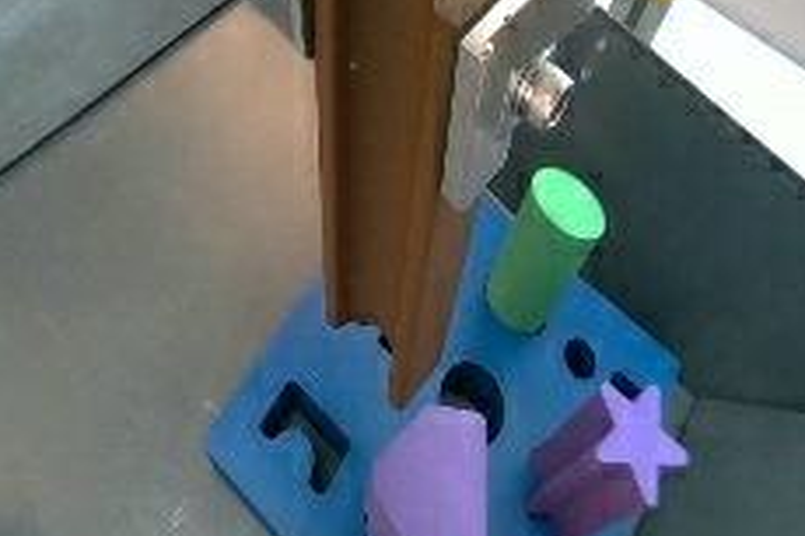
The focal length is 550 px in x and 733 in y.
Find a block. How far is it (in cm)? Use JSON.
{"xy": [425, 495], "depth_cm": 23.2}
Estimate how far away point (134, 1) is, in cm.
49.7
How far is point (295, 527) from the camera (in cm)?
31.5
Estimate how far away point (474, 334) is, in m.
0.374
